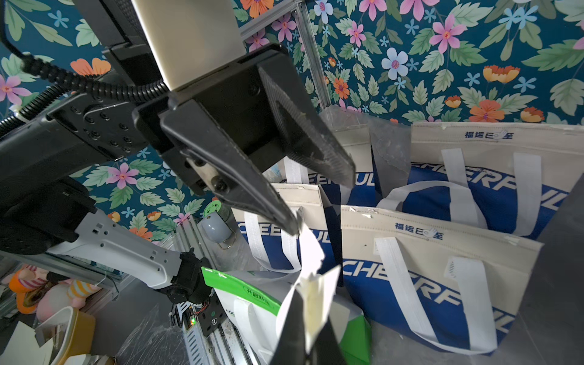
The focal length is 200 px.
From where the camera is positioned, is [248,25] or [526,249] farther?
[248,25]

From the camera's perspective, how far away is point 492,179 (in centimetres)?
30.0

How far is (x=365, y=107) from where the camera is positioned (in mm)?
807

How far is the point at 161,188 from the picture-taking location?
67.7cm

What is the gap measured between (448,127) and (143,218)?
865 mm

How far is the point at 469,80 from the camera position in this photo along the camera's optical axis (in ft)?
1.634

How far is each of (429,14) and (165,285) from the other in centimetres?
82.6

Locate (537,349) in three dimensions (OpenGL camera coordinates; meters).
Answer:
(0.355, -0.244, -0.308)

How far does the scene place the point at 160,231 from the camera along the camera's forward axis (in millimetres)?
737

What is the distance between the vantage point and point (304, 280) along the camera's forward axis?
0.283 feet

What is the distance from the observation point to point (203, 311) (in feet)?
1.690

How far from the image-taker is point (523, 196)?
28.5 cm

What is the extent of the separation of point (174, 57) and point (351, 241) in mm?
267

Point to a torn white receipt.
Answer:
(311, 252)

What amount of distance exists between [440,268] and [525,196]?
0.170 meters

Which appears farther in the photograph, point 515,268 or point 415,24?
point 415,24

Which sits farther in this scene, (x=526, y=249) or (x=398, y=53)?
(x=398, y=53)

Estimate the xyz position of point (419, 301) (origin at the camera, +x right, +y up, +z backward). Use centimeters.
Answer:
(14.4, -14.1, -25.0)
